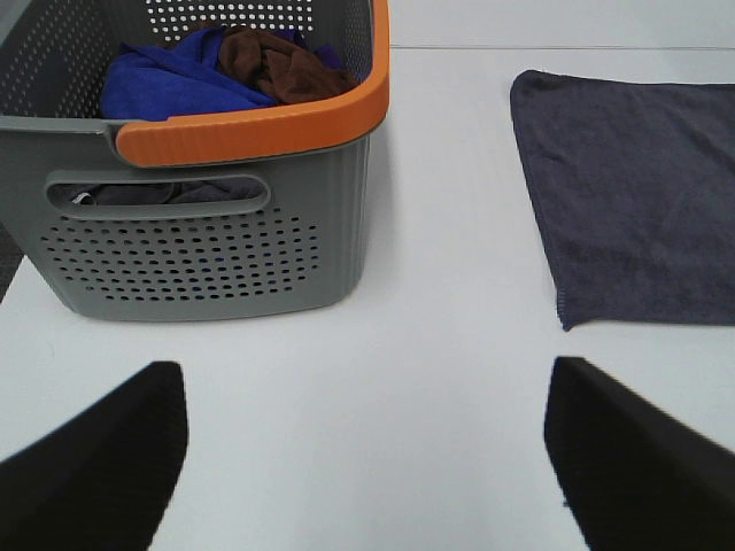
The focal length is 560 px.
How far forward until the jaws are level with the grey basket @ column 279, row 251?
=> 247 millimeters more.
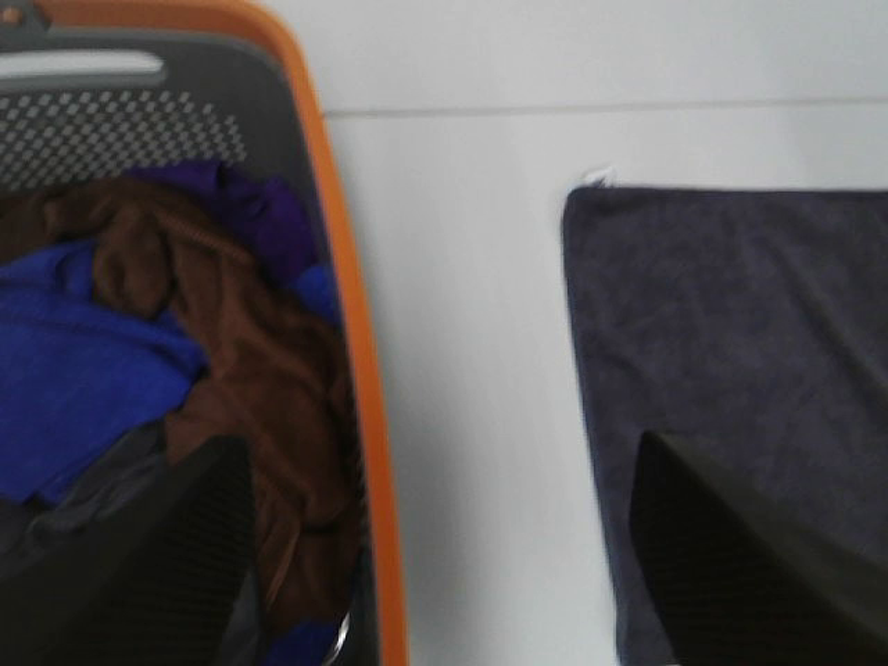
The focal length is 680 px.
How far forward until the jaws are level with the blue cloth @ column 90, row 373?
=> 244 millimeters more.
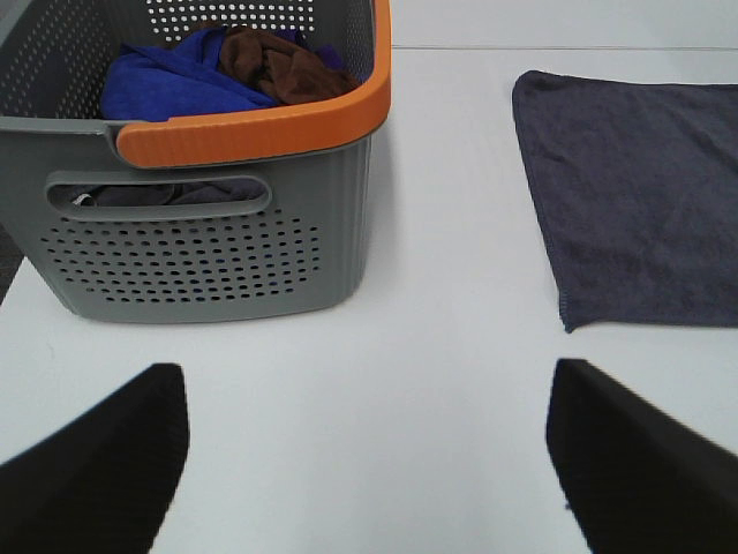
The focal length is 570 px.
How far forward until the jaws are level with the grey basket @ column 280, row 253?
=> 247 millimeters more.
